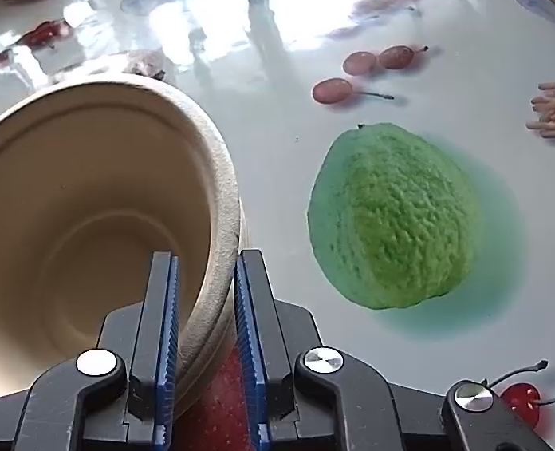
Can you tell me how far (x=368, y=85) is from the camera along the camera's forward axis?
0.242m

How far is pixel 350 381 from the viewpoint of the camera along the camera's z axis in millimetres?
80

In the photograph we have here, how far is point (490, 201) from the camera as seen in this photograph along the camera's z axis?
0.642 feet

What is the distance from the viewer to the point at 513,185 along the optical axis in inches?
7.74

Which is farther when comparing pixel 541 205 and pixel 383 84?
pixel 383 84

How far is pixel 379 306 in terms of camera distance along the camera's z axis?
18.5 cm

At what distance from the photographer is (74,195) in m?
0.179

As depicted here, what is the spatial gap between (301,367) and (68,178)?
5.21 inches

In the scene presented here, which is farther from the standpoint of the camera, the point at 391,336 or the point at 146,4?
the point at 146,4

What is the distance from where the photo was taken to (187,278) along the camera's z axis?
0.546 feet

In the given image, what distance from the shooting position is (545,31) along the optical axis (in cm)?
23.4

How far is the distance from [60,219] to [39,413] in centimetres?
12.8

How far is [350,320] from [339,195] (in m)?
0.057

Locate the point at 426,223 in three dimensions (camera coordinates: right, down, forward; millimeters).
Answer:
(62, 1, 198)

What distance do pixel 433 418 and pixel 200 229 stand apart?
10.6 cm

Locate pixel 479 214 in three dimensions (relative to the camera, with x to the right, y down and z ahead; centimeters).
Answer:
(8.5, -0.2, 19.4)

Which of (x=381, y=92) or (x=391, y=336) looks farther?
(x=381, y=92)

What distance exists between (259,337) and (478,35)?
22.8 centimetres

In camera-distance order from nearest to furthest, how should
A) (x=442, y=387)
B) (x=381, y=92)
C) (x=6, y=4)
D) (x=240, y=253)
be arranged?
(x=240, y=253) < (x=442, y=387) < (x=381, y=92) < (x=6, y=4)

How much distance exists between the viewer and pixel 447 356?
0.555 ft

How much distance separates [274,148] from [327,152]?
2.5 cm

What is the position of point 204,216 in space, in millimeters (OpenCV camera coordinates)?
(-23, -3, 157)

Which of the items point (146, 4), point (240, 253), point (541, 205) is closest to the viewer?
point (240, 253)
